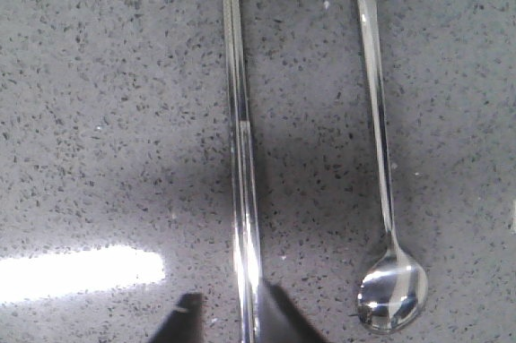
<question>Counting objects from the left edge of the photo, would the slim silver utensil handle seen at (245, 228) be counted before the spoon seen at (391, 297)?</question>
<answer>Yes</answer>
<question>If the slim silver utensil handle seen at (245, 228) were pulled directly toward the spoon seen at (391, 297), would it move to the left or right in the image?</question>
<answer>Right</answer>
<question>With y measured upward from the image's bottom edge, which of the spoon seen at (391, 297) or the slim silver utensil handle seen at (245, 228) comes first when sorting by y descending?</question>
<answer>The slim silver utensil handle</answer>
